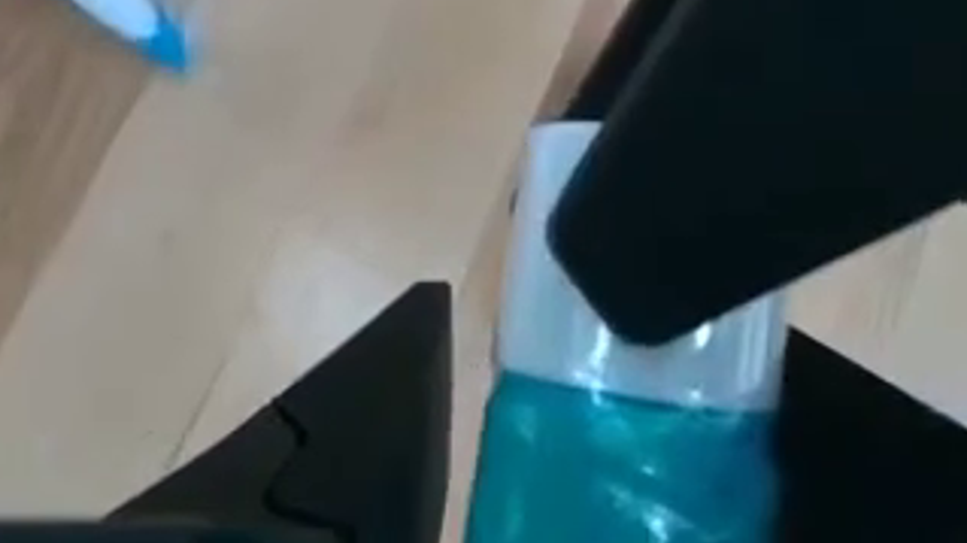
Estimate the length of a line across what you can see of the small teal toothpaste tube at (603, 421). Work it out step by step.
Real size ≈ 2.2 cm
Edge pixels: (489, 406), (768, 445)
Apparent size = √((768 − 489)² + (445 − 406)²) = 282 px
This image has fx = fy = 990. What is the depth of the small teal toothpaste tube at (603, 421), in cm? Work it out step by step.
Distance from the camera = focal length × real size ÷ apparent size = 990 × 2.2 ÷ 282 = 7.7 cm
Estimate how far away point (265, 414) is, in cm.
7.4
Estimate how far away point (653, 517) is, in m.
0.075
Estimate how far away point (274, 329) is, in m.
0.225
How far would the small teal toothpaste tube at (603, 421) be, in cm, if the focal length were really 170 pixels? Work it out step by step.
Distance from the camera = focal length × real size ÷ apparent size = 170 × 2.2 ÷ 282 = 1.3 cm
